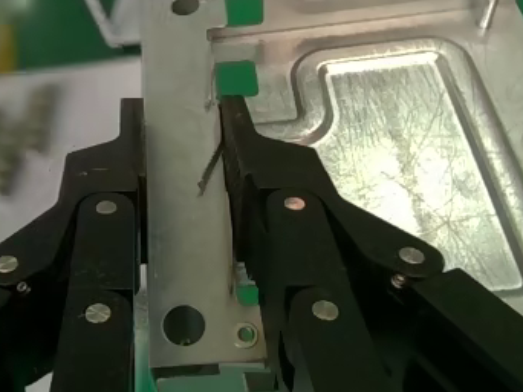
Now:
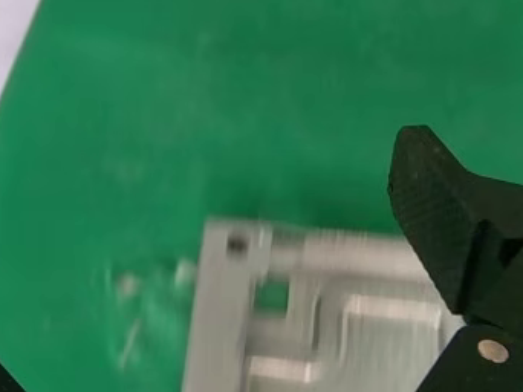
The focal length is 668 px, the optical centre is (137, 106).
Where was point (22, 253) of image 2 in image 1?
out of view
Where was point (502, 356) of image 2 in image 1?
on the gripper
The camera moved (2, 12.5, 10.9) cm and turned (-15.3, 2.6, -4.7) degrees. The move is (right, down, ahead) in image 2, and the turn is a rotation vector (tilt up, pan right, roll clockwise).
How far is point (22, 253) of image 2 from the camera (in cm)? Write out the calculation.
Match in image 1: out of view, so can't triangulate
Estimated depth ≈ 26.4 cm
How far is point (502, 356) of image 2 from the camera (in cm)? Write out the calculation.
Match in image 1: it moves with the camera, so can't triangulate
Estimated depth ≈ 8.4 cm
